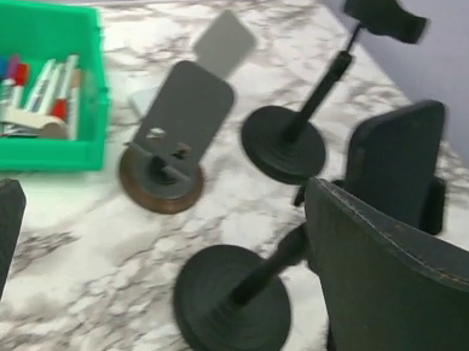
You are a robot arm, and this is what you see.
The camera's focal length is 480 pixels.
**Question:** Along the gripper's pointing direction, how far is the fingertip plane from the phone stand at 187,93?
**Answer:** Something like 224 millimetres.

